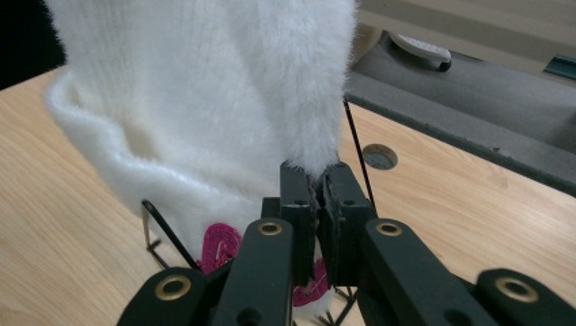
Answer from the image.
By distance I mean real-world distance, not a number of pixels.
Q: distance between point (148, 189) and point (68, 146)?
~30.8 cm

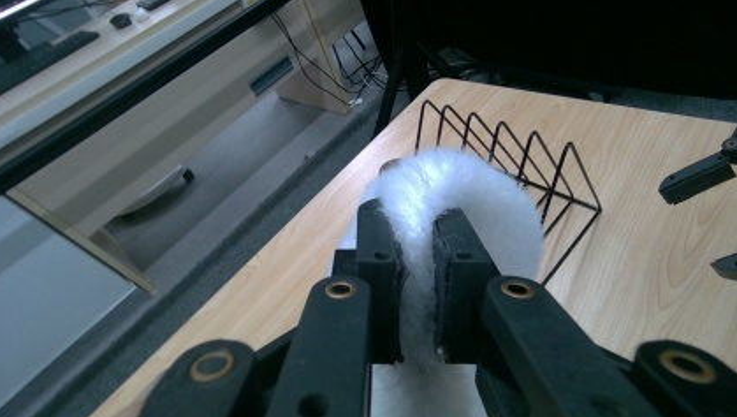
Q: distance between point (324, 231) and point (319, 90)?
~145.1 cm

